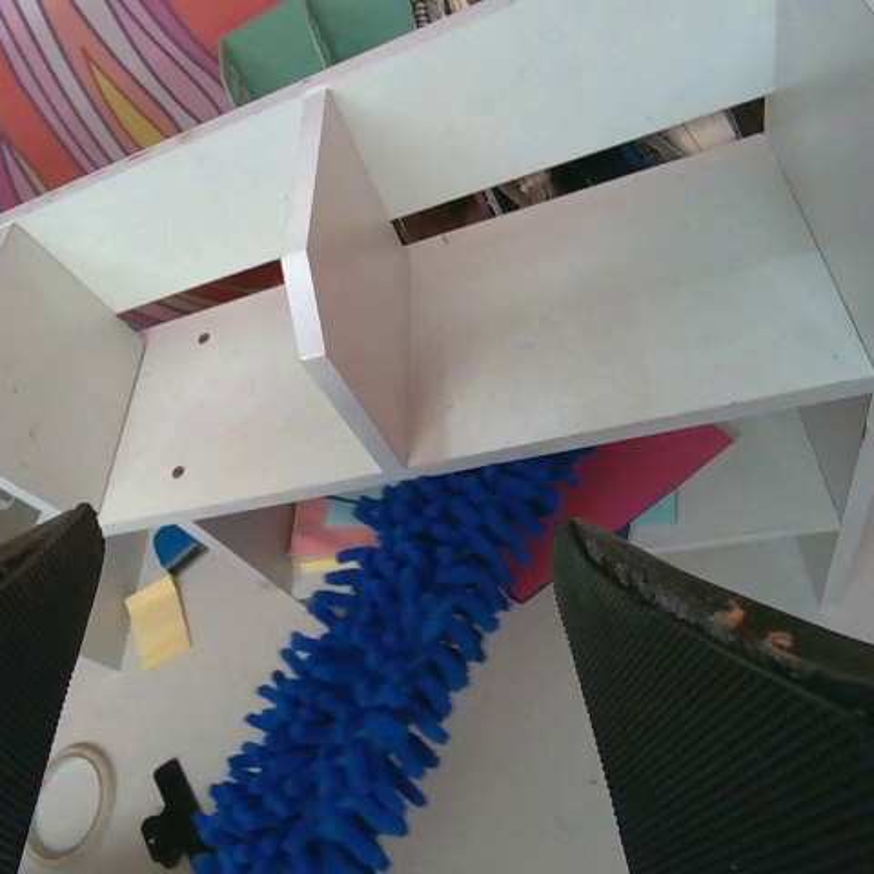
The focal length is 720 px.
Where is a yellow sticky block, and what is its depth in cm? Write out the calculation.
Location: (155, 609)
Endpoints: (149, 587), (168, 660)
Apparent span = sqrt((168 - 149)^2 + (660 - 587)^2) = 75 px
Physical span ≈ 7.2 cm
Distance from the camera = focal length * physical span / apparent span = 720 * 7.2 / 75 = 69.1 cm
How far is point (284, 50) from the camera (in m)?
0.627
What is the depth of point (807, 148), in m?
0.285
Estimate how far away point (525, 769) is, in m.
0.474
